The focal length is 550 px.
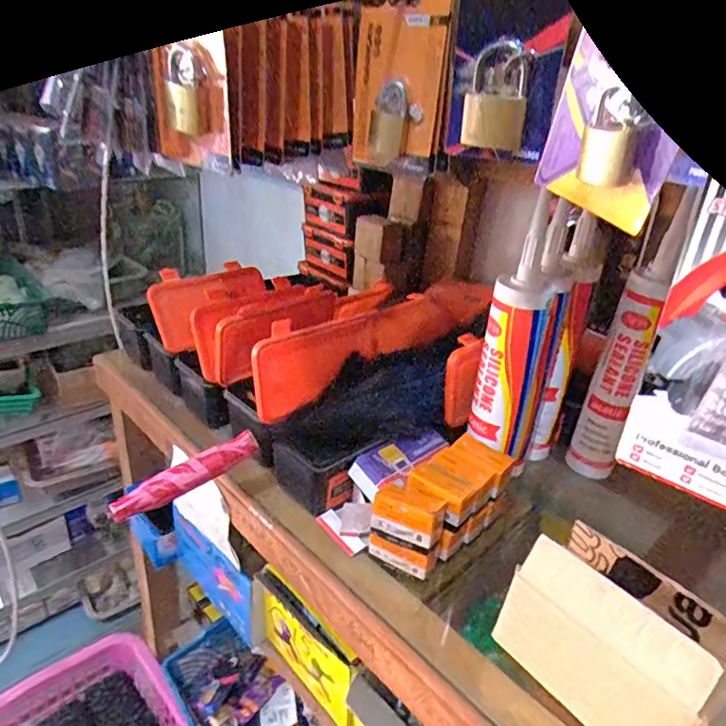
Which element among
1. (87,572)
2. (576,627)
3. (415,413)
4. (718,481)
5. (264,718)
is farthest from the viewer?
(87,572)

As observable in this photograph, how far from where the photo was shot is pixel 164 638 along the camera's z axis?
38.02 inches

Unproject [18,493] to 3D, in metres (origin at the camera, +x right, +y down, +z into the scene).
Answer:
(-0.783, 0.296, 1.241)

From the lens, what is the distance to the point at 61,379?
1.199m

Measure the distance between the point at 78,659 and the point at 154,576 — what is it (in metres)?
0.189

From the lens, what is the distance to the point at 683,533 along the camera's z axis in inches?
20.28

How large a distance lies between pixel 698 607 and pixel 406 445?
9.90 inches

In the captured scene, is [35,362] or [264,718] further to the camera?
[35,362]

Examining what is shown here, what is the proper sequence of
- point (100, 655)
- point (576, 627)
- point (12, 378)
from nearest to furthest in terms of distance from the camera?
point (576, 627) → point (100, 655) → point (12, 378)

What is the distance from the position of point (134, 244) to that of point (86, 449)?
0.568 meters

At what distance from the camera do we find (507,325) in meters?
0.446

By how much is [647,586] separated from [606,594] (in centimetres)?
4.6

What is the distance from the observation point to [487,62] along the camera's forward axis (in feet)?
0.998

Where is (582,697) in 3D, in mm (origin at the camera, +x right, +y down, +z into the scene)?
(135, 205, 336)

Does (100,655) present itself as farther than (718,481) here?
Yes

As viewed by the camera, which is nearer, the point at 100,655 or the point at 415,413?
the point at 415,413

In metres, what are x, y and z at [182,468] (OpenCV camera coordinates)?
(-0.143, 0.084, 0.434)

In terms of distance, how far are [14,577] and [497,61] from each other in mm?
1528

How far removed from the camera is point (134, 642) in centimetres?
98.7

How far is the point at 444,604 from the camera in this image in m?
0.624

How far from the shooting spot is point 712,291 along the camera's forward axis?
192 mm

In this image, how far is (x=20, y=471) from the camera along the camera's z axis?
1247 millimetres

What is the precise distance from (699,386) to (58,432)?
129.9cm
